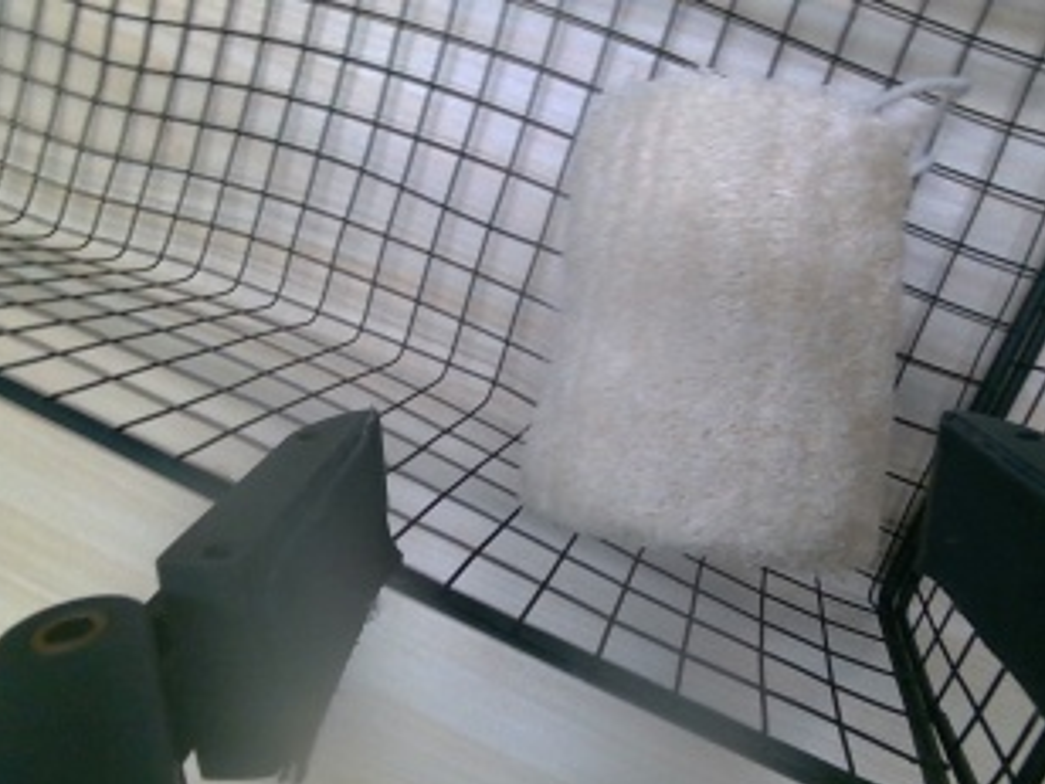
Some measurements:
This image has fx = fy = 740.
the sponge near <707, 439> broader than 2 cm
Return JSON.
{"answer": true}
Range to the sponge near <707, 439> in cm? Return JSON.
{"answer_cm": 11.3}
